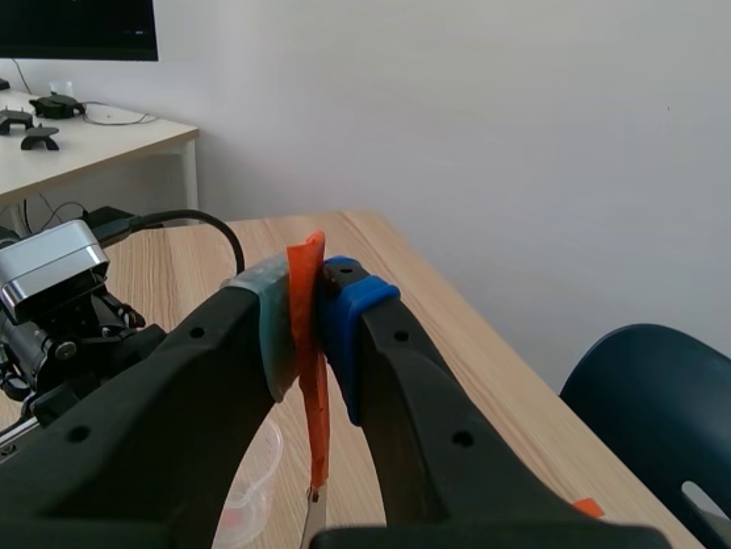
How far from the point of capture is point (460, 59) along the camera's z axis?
3.262 feet

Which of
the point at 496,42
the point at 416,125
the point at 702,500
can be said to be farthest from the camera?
the point at 416,125

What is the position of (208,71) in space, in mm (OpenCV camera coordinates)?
(-390, -503, 1257)

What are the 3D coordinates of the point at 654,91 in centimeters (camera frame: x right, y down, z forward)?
(49.9, -31.6, 87.4)

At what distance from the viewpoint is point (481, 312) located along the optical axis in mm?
1238

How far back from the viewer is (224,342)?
8.8 centimetres

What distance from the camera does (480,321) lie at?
2.453 feet

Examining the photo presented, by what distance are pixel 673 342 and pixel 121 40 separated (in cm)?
119.5

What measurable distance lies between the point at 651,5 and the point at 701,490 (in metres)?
0.729

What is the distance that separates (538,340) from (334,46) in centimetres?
80.5

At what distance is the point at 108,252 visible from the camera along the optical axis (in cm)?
79.3

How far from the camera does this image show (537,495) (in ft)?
0.185

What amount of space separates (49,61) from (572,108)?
55.35 inches

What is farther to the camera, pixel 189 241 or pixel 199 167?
pixel 199 167

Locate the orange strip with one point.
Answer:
[317, 360]

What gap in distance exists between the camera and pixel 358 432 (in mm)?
552

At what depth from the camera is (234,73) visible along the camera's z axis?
1227mm

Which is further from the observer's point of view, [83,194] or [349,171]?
[83,194]
